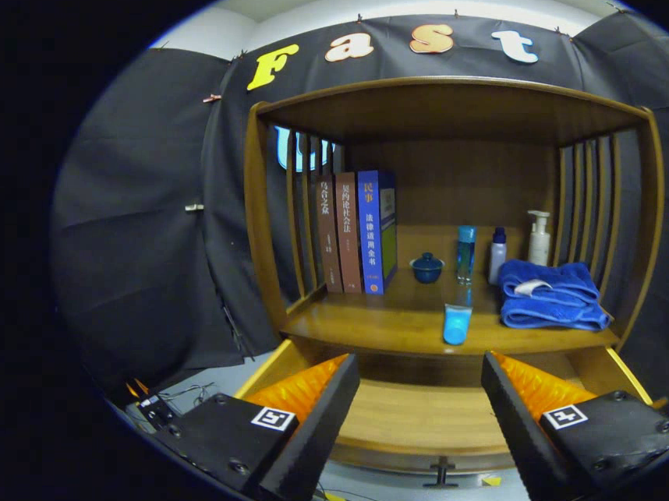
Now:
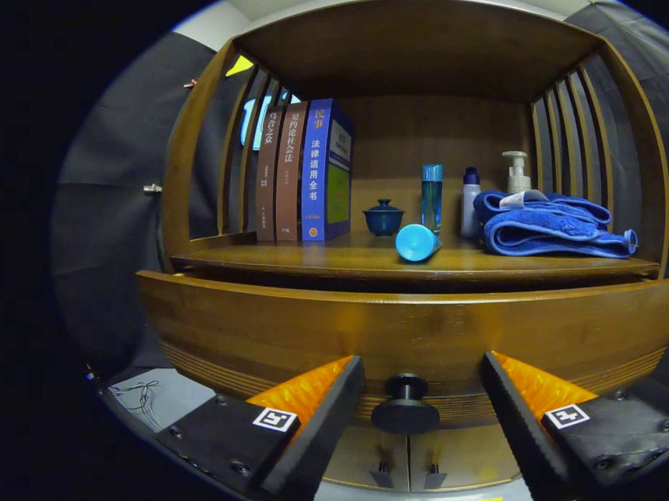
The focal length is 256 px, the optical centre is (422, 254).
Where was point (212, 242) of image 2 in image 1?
[300, 308]
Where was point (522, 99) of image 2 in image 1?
[553, 142]
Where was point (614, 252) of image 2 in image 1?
[591, 326]
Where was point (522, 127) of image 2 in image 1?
[549, 169]
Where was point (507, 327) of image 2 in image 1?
hidden
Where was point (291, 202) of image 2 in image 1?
[354, 264]
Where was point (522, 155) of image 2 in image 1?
[545, 215]
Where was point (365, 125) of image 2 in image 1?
[404, 173]
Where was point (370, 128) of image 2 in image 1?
[410, 176]
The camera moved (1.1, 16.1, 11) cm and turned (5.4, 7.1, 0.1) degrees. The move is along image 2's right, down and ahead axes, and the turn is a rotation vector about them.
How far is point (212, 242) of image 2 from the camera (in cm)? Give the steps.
In image 1: (300, 308)
Lens distortion: too large to triangulate
Depth by eye ≈ 25.0 cm
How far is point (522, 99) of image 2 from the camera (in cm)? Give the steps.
In image 1: (553, 142)
Lens distortion: too large to triangulate
Depth by eye ≈ 45.7 cm
